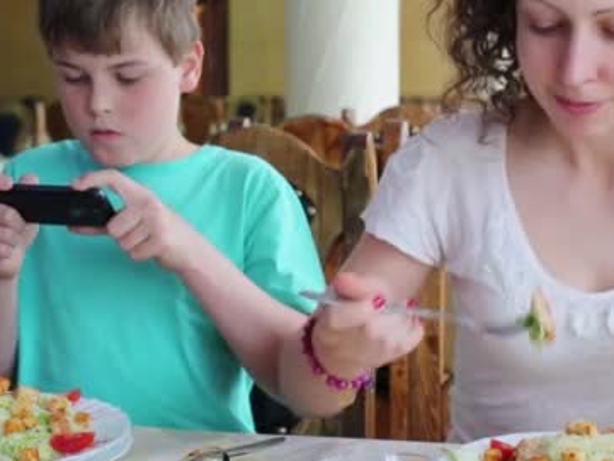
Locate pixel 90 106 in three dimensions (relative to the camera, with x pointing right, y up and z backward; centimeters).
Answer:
(-26, 15, -144)

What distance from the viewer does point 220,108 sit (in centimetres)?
523

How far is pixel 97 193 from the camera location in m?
1.28

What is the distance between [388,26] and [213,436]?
13.9ft

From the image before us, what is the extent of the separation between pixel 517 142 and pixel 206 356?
1.60 ft

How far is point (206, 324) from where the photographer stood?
59.4 inches

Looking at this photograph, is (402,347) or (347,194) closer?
(402,347)

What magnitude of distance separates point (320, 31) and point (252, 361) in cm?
394

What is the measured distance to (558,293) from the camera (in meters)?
1.36

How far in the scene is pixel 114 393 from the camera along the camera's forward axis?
1.49m

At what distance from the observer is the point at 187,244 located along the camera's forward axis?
4.49ft

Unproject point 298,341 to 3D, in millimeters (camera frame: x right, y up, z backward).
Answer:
(-10, -130, -1366)

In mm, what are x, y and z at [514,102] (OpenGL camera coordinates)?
(271, 167, -1510)

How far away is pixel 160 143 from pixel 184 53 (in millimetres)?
124

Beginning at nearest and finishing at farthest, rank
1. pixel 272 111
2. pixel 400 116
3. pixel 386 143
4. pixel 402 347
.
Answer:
pixel 402 347 < pixel 386 143 < pixel 400 116 < pixel 272 111

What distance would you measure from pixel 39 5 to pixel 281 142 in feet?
1.62

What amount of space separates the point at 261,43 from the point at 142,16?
30.6 ft

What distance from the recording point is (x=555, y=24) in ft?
4.17

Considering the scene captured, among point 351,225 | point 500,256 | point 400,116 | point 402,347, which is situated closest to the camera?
point 402,347

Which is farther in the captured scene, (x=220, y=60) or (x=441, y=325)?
(x=220, y=60)

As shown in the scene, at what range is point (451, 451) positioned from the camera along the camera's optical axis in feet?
3.62

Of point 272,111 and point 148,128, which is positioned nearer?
point 148,128

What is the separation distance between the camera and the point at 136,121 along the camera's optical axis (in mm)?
1461
